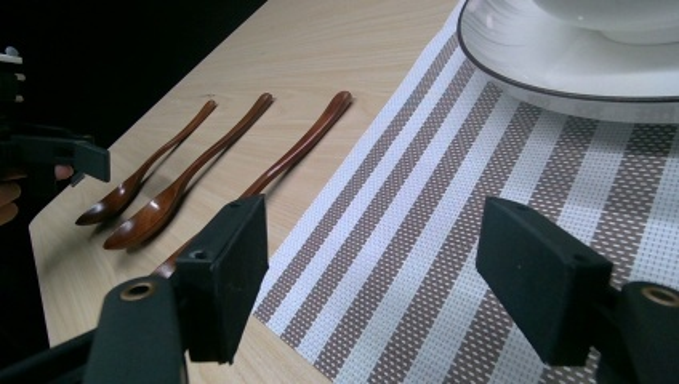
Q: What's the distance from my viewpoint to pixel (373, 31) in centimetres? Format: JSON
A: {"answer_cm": 31}
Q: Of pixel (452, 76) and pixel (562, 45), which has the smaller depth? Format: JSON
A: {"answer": "pixel (562, 45)"}
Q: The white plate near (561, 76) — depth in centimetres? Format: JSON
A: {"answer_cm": 15}
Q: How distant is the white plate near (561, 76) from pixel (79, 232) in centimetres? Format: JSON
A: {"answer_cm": 43}
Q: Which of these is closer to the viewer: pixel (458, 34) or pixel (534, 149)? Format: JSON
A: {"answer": "pixel (534, 149)"}
